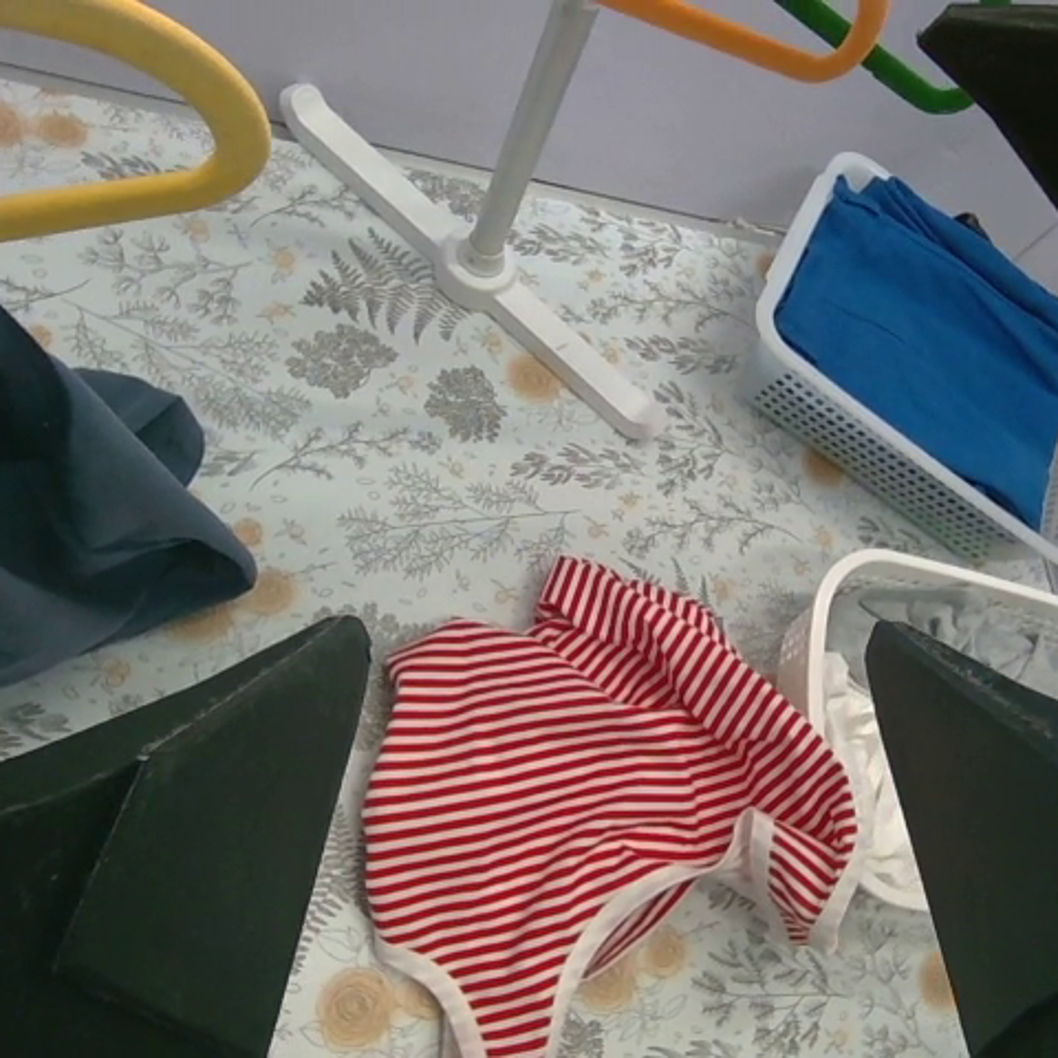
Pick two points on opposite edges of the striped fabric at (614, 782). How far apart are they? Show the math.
True size ~ 26.3 cm
Edge pixels: (366, 880), (797, 711)
Size in the image = sqrt((797 - 366)**2 + (880 - 711)**2) = 463 px
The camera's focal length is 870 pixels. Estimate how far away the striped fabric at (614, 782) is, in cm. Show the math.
Distance = focal length * true size / size in the image = 870 * 26.3 / 463 = 49.4 cm
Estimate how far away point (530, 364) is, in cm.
66.0
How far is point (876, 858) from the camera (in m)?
0.550
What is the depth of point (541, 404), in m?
0.651
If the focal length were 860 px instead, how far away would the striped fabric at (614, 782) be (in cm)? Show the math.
Distance = focal length * true size / size in the image = 860 * 26.3 / 463 = 48.9 cm
